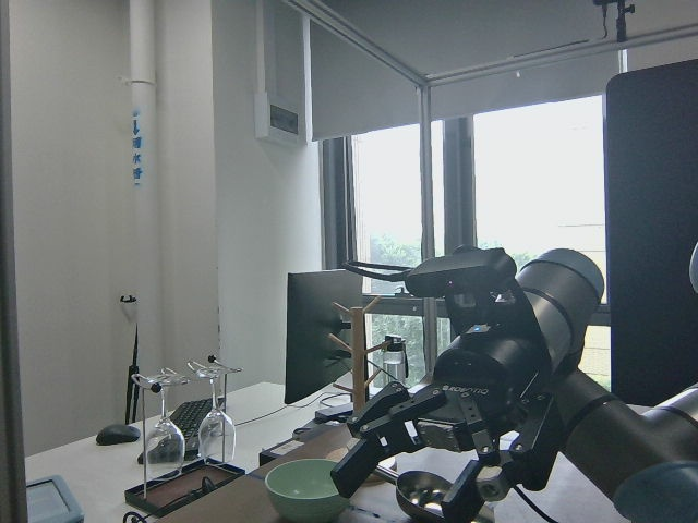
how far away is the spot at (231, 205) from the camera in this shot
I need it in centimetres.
255.0cm.
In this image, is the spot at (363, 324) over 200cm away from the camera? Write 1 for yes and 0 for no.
0
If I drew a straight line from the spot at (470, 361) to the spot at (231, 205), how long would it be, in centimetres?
230.3cm.
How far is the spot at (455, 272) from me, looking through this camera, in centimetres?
41.3cm.
